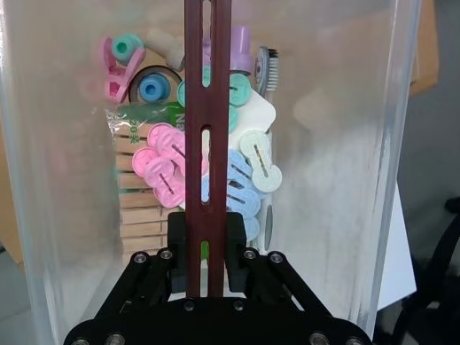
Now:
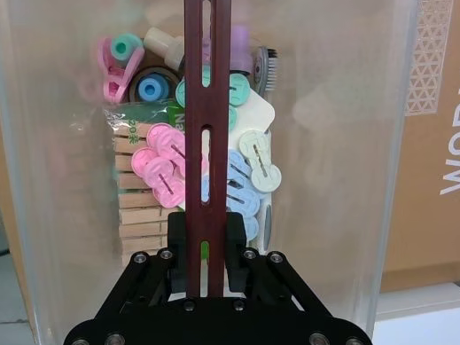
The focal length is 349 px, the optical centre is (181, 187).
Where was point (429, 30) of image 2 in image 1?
out of view
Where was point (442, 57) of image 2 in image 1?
out of view
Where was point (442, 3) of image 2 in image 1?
out of view
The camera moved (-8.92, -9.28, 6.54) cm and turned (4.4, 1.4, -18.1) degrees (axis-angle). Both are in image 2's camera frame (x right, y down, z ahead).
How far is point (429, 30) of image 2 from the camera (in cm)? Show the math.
Match in image 1: out of view, so can't triangulate
Depth by eye ≈ 33.4 cm
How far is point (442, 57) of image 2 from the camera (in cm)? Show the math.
Match in image 1: out of view, so can't triangulate
Depth by eye ≈ 34.5 cm
